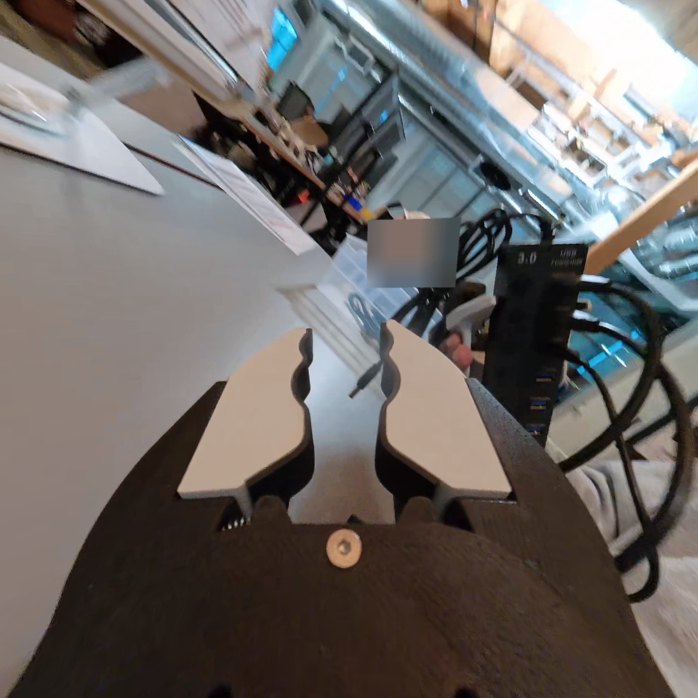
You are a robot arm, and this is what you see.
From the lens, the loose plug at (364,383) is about 24.4 cm away.
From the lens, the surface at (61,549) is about 10.5 cm away.
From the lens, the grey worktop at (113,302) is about 19.5 cm away.
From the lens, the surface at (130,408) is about 15.5 cm away.
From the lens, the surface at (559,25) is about 299.7 cm away.
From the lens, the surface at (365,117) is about 102.1 cm away.
